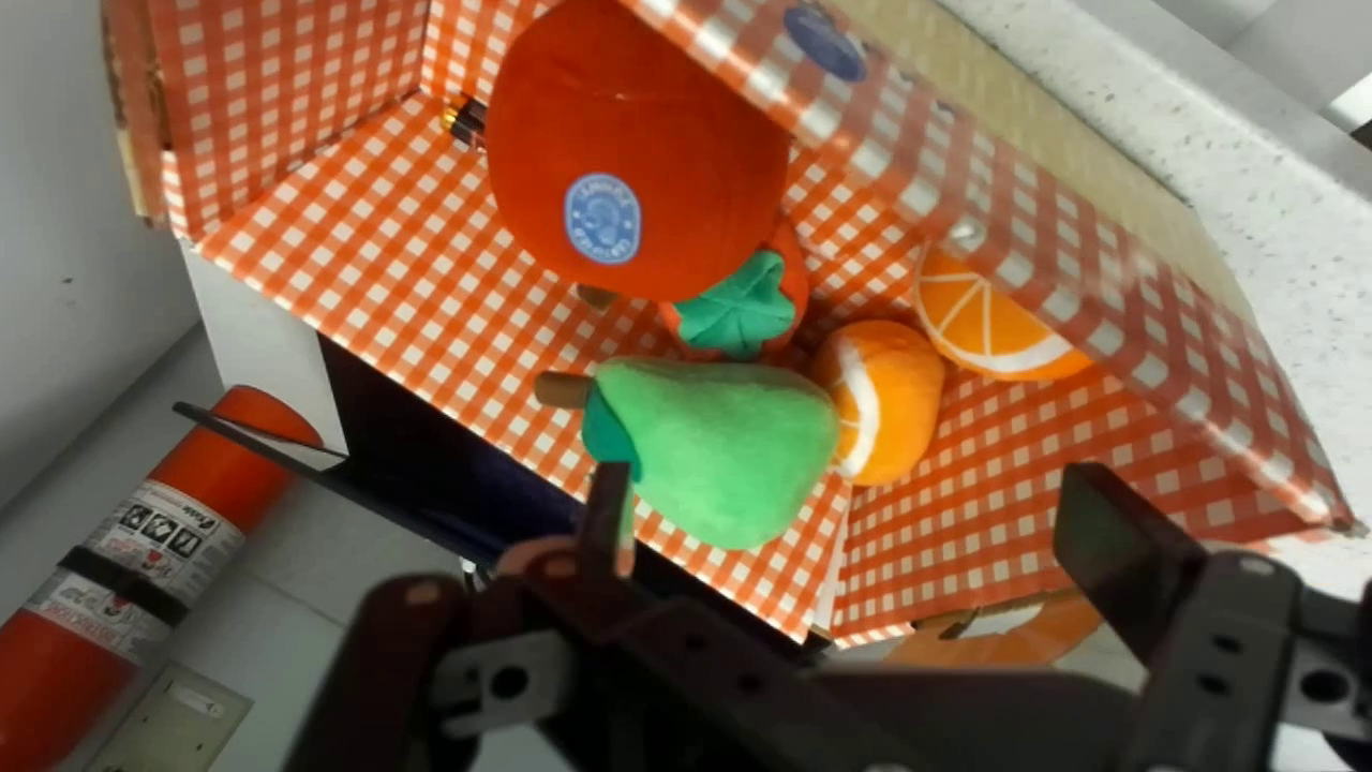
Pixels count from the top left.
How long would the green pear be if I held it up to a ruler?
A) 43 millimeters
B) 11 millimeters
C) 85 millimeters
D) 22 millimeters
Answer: C
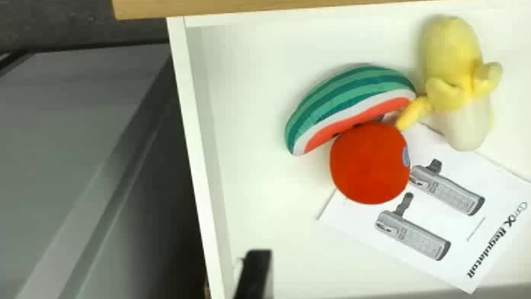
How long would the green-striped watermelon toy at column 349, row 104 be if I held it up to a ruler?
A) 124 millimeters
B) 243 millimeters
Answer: A
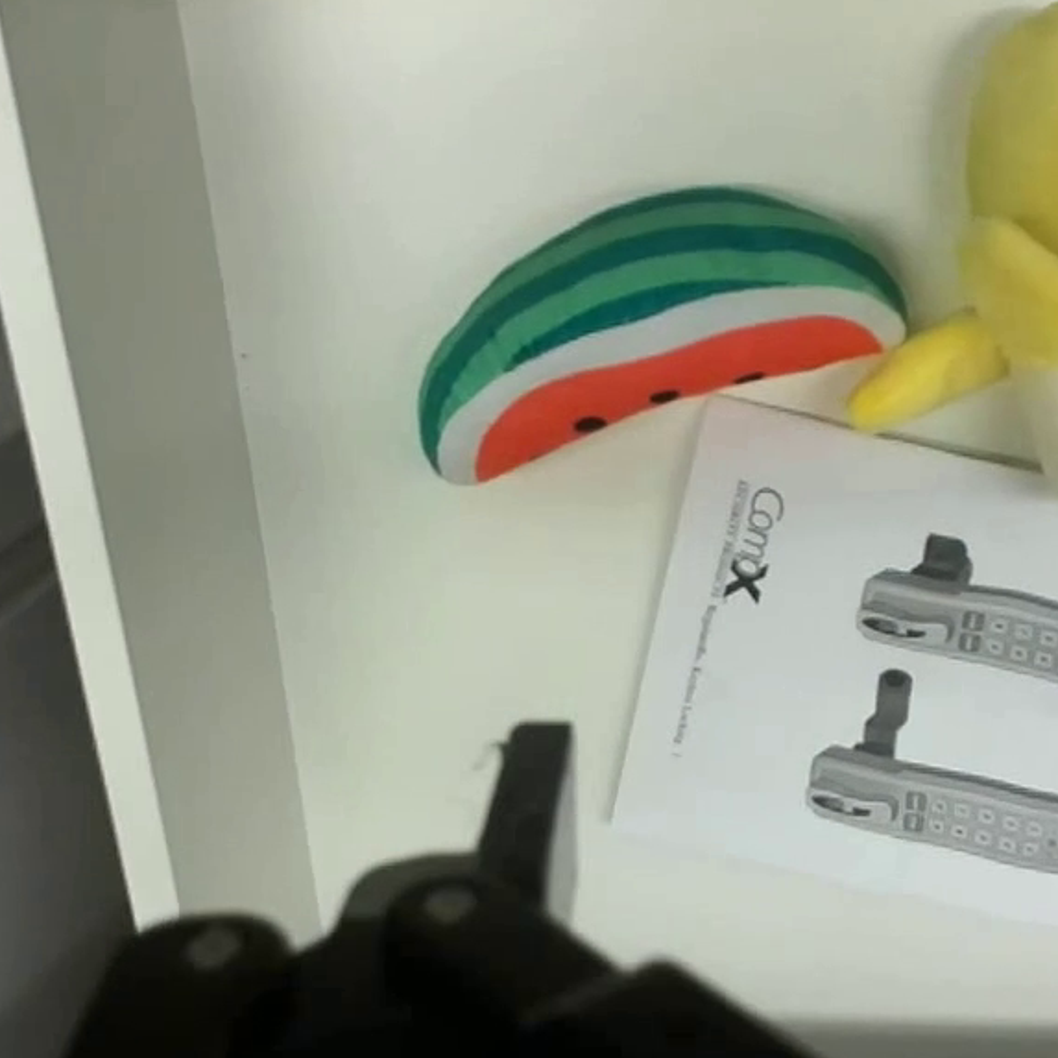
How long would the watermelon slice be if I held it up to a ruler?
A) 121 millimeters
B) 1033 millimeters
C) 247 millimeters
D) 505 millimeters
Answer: A
